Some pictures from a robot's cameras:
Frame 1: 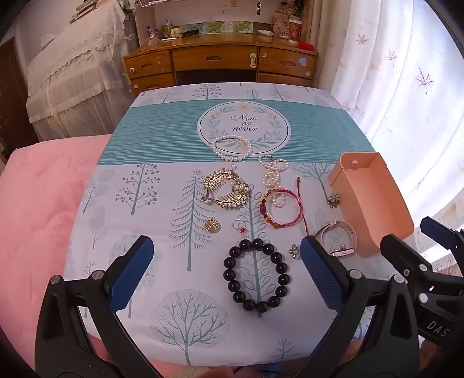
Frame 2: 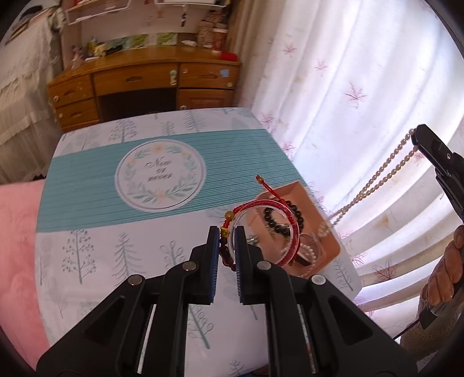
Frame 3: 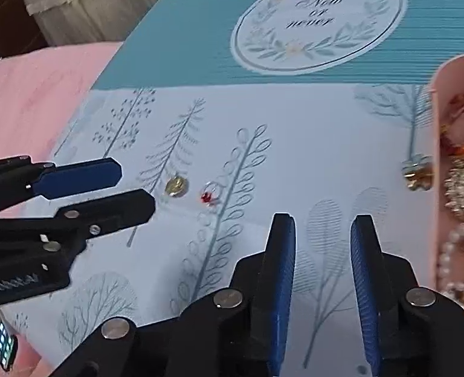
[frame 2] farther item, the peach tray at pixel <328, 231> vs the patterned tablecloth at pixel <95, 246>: the peach tray
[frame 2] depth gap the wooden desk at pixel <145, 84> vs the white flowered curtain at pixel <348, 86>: 46.7 cm
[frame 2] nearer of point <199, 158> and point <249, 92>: point <199, 158>
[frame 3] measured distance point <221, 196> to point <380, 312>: 22.6 cm
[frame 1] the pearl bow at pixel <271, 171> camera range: 29.7 cm
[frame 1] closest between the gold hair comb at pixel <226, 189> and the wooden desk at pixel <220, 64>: the gold hair comb
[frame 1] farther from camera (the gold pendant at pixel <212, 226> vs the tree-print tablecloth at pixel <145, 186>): the tree-print tablecloth
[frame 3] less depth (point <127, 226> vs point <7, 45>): point <127, 226>
